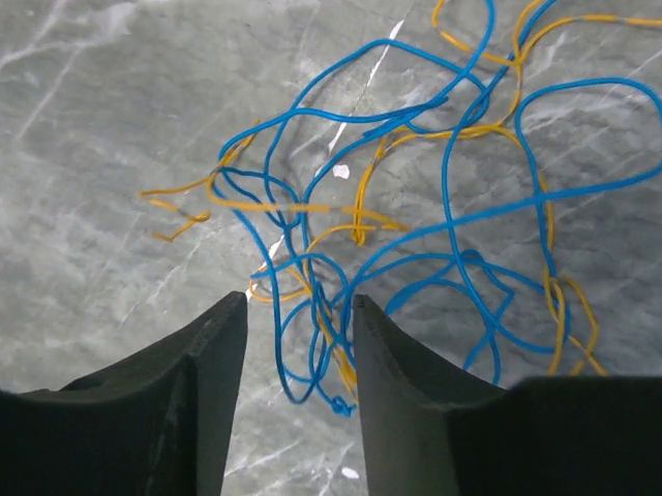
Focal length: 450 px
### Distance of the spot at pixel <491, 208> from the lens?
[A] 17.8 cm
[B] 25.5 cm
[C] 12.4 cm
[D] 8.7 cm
A

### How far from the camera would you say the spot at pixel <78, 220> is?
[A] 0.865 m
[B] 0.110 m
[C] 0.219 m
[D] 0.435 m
C

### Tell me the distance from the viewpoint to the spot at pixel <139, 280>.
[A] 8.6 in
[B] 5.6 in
A

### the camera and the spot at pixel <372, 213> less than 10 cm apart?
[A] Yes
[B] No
B

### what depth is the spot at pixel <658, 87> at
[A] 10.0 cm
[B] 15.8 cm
B

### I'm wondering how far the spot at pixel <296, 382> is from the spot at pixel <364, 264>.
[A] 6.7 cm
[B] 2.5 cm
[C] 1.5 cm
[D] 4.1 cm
A

